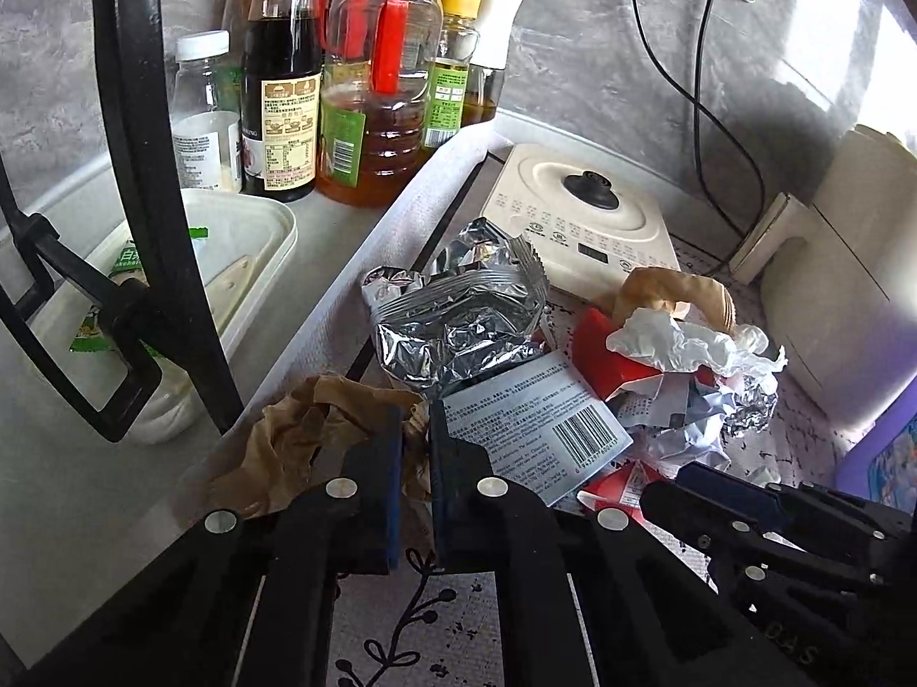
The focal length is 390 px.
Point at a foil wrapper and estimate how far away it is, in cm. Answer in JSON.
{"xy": [463, 319], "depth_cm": 16.5}
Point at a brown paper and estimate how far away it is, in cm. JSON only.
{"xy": [653, 288], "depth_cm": 19.5}
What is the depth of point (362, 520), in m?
0.074
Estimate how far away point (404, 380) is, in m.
0.170
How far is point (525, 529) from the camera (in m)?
0.065
